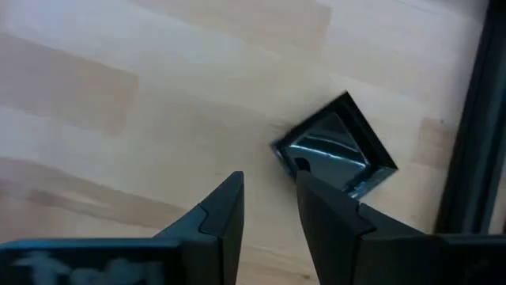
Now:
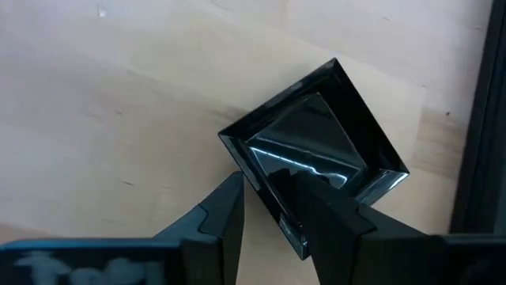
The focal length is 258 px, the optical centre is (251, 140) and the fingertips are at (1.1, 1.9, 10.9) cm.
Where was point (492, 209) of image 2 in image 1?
[470, 191]
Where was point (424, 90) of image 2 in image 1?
[424, 104]
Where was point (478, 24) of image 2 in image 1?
[470, 50]
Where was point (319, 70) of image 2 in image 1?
[334, 100]
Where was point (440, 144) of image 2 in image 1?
[435, 144]
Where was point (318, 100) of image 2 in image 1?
[335, 117]
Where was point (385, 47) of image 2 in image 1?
[394, 73]
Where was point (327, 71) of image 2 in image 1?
[340, 100]
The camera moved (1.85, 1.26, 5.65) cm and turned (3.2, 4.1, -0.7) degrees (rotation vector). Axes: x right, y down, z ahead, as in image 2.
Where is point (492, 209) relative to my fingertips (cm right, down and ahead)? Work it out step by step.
Match in image 1: (470, 191)
Lens distortion: small
Without the rotation = (470, 191) rotated by (-3.2, -4.1, 0.7) degrees = (442, 205)
Shift in x = 442 − 492 = -50 px
Pixels from centre = 442 − 251 = 191 px
Depth = (focal length × move right − pixels from centre × move ahead) / shift = (258 × 1.85 − 191 × 5.65) / (-50) = (477.3 − 1079.15) / (-50) = -601.85 / (-50) = 12.0 cm
Right of the camera ≈ 11.4 cm
Down from the camera ≈ 3.3 cm
Offset = (right, down, depth) − fingertips = (11.4, 3.3, 12.0) − (1.1, 1.9, 10.9) = (10.3, 1.4, 1.1) cm
Between the fingers? no
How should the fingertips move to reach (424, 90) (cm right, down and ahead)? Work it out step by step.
Match in image 1: (424, 104)
Lens distortion: small
Without the rotation = (424, 104) rotated by (-3.2, -4.1, 0.7) degrees = (398, 122)
Shift in y = 122 − 90 = 32 px
Pixels from centre = 122 − 140 = -18 px
Depth = (focal length × move down − pixels from centre × move ahead) / shift = (258 × 1.26 − (-18) × 5.65) / 32 = (325.08 − (-101.7)) / 32 = 426.78 / 32 = 13.3 cm
Right of the camera = (x − centre x) × depth / focal length = (424 − 251) × 13.3 / 258 = 8.9 cm
Down from the camera = (y − centre y) × depth / focal length = (90 − 140) × 13.3 / 258 = -2.6 cm
Offset = (right, down, depth) − fingertips = (8.9, -2.6, 13.3) − (1.1, 1.9, 10.9) = (7.8, -4.5, 2.4) cm
Between the fingers? no
